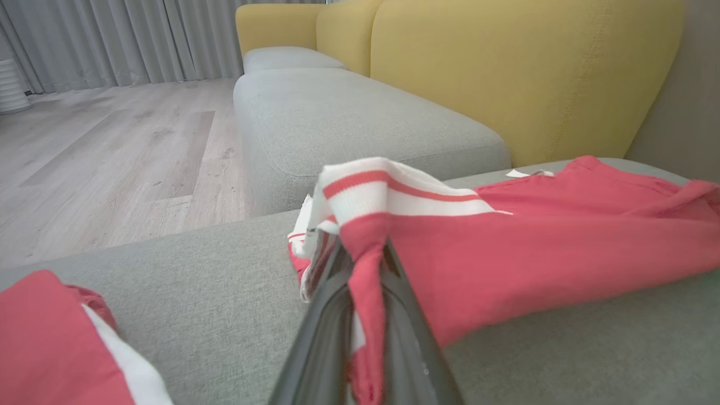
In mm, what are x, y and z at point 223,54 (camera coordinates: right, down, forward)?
(-1467, -1595, 3035)

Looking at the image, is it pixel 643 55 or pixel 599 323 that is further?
pixel 643 55

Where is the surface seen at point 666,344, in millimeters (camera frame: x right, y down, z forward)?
(205, 94, 168)

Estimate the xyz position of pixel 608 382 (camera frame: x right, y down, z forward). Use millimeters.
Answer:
(145, 105, 149)

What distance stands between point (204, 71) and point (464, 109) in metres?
3.185

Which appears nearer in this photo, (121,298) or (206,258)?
(121,298)

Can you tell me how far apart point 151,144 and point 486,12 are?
1647mm

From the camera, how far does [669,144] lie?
2.097ft

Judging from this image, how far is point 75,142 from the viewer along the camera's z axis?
1.510 meters

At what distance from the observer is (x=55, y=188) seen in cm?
108.3

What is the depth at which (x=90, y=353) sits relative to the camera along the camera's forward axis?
13.0cm

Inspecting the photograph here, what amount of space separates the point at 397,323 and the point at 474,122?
29.11 inches

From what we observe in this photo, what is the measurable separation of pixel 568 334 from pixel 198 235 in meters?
0.335

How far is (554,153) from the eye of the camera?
0.626 m

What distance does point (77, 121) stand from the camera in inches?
72.53

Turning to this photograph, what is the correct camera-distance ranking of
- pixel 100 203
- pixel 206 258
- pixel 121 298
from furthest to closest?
pixel 100 203 > pixel 206 258 > pixel 121 298

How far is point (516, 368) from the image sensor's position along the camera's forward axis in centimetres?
15.6

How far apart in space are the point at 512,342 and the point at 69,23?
13.095 ft

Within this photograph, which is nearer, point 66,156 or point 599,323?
point 599,323

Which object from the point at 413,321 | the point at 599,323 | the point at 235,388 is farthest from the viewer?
the point at 599,323

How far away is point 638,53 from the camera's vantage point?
20.80 inches

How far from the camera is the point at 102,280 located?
0.229 m

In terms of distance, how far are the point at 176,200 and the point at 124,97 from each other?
219.2cm
